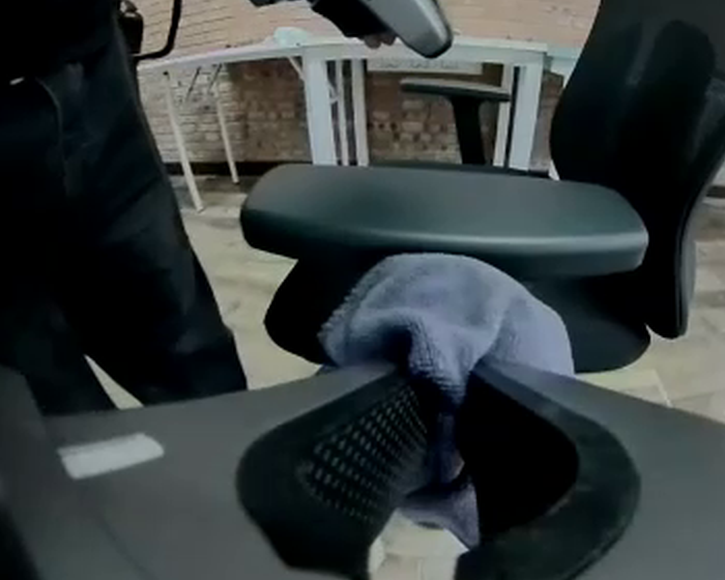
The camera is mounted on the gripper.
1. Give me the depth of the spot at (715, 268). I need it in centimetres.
81.2 centimetres
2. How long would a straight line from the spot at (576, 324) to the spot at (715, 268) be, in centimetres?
134.1 centimetres
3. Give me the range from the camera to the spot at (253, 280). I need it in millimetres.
1202 millimetres
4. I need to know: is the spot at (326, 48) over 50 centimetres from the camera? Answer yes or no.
yes
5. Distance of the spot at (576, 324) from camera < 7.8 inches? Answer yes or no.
no
